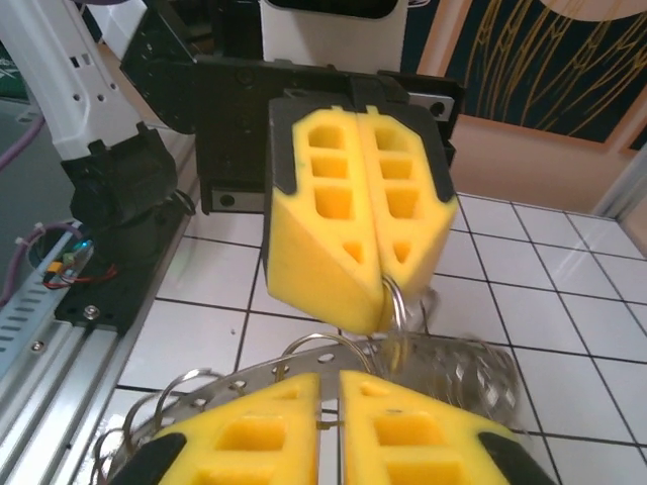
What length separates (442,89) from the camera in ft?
0.502

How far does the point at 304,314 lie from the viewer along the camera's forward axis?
17.16 inches

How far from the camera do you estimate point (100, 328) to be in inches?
14.95

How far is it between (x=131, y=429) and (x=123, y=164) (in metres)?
0.222

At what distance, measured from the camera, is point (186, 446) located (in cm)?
6.1

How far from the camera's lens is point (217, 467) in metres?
0.058

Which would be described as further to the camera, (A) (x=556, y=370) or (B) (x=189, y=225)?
(B) (x=189, y=225)

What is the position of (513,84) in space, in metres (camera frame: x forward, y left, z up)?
(0.617, -0.296, 0.253)

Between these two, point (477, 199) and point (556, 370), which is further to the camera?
point (477, 199)

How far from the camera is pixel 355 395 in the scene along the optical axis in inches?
3.03

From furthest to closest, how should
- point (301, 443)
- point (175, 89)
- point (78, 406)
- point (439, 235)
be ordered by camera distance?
1. point (78, 406)
2. point (175, 89)
3. point (439, 235)
4. point (301, 443)

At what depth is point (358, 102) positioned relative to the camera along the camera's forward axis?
0.410 ft

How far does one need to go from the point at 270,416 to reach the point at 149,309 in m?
0.379

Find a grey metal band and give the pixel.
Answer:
(334,367)

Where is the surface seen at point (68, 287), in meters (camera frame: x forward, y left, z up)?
(0.401, 0.258, -0.041)

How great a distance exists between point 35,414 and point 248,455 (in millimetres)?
355

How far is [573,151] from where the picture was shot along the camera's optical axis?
2.251 feet

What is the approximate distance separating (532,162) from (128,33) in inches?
26.56
